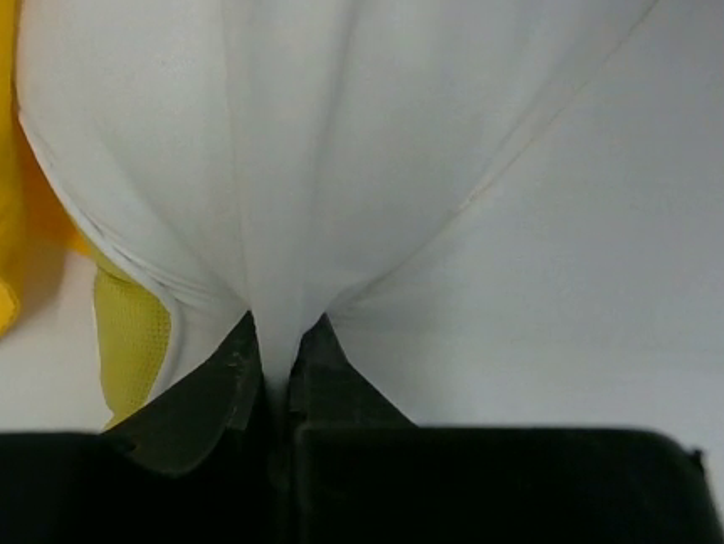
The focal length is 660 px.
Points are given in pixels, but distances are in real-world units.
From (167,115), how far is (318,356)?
75mm

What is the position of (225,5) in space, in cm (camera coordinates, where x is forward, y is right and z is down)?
(15.2, -3.2, -6.3)

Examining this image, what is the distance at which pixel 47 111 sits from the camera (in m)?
0.149

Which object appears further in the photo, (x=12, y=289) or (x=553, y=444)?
(x=12, y=289)

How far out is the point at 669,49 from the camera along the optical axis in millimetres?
178

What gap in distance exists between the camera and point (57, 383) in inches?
8.45

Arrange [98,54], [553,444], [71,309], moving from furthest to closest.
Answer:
[71,309], [98,54], [553,444]

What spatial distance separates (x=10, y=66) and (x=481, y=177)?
12.1 centimetres

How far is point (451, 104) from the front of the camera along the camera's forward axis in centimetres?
16.9

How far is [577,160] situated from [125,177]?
4.65 inches

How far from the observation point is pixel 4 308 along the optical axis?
0.182 meters

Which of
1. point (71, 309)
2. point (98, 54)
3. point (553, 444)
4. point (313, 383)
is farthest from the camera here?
point (71, 309)

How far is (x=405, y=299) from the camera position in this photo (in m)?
0.185

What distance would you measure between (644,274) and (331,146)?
9.5 centimetres

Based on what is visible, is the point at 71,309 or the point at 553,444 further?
the point at 71,309

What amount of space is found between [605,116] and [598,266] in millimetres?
41

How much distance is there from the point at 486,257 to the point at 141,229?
0.303ft

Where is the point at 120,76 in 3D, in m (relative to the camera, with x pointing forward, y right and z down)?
(0.149, -0.057, -0.046)

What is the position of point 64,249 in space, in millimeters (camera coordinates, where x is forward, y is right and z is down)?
(201, -94, -7)

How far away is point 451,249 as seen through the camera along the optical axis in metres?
0.183

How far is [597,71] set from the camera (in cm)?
17.8

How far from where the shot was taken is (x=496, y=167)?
0.586ft
